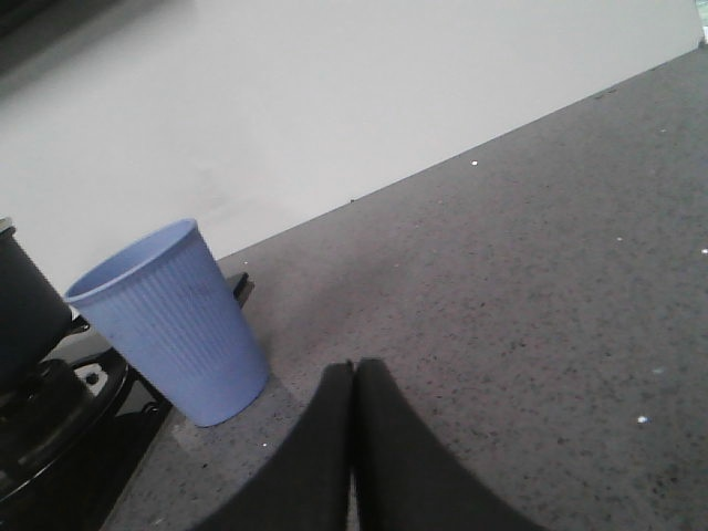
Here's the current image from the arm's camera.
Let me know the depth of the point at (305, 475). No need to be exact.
Around 3 in.

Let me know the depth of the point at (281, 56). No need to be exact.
Around 21 in.

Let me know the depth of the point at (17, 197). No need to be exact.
Around 26 in.

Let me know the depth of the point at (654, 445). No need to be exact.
Around 7 in.

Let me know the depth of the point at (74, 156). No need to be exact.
Around 25 in.

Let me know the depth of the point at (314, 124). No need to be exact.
Around 22 in.

